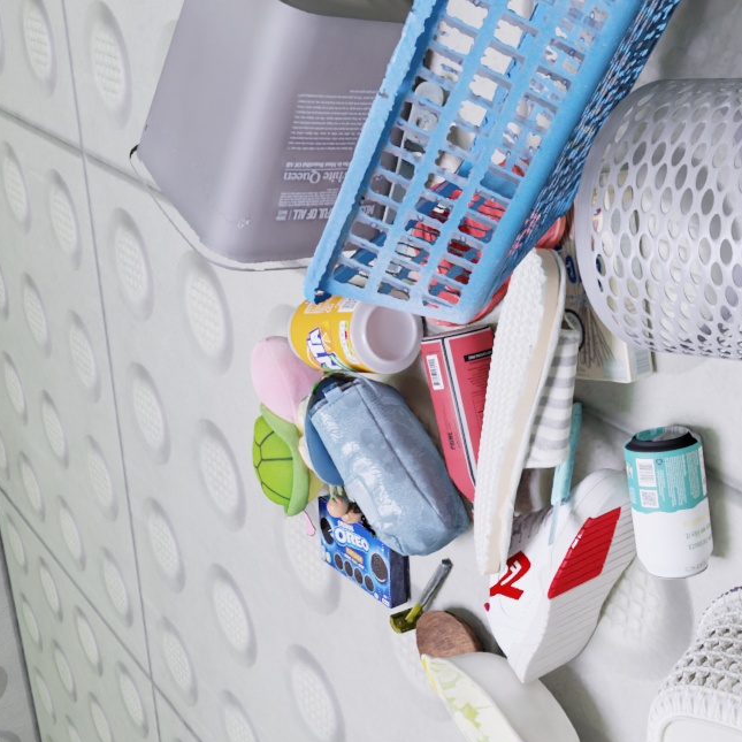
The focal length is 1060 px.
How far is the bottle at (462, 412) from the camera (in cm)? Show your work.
Edges: (489, 324), (467, 501)
Physical span parallel to the image plane: about 15.5 cm
Span in pixels = sqrt((489 - 467)^2 + (501 - 324)^2) = 178 px
Depth = focal length * physical span / span in pixels = 1060 * 15.5 / 178 = 92.3 cm
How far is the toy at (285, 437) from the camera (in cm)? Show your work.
Edges: (285, 337), (286, 515)
Physical span parallel to the image plane: about 19.6 cm
Span in pixels = sqrt((286 - 285)^2 + (515 - 337)^2) = 178 px
Depth = focal length * physical span / span in pixels = 1060 * 19.6 / 178 = 116.7 cm
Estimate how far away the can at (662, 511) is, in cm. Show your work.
Edges: (661, 426), (678, 578)
Physical span parallel to the image plane: about 10.9 cm
Span in pixels = sqrt((678 - 661)^2 + (578 - 426)^2) = 153 px
Depth = focal length * physical span / span in pixels = 1060 * 10.9 / 153 = 75.5 cm
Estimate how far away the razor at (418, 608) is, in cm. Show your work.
Edges: (453, 565), (393, 630)
Physical span parallel to the image plane: about 9.1 cm
Span in pixels = sqrt((453 - 393)^2 + (630 - 565)^2) = 88 px
Depth = focal length * physical span / span in pixels = 1060 * 9.1 / 88 = 109.6 cm
